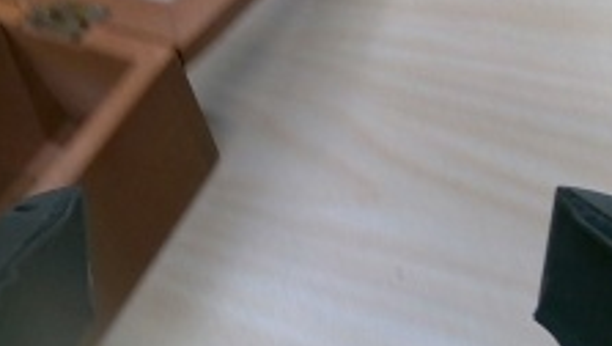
Q: Distance between the spot at (454, 229) and the spot at (473, 317) please
a: 1.3 cm b: 2.6 cm
A: b
Q: Answer this for the image: the spot at (473, 317) closer to the camera than the spot at (514, 42)?
a: Yes b: No
A: a
Q: What's the distance from my viewpoint to the spot at (591, 336)?
a: 8.6 cm b: 4.3 cm
A: a
Q: What's the camera's distance to the spot at (454, 229)?
a: 8.0 cm b: 17.4 cm
A: b
Q: What's the camera's distance to the spot at (130, 314)?
a: 17.2 cm b: 36.2 cm c: 25.0 cm
A: a
Q: I'd like the distance from the camera to the spot at (270, 259).
a: 17.6 cm b: 9.6 cm
A: a
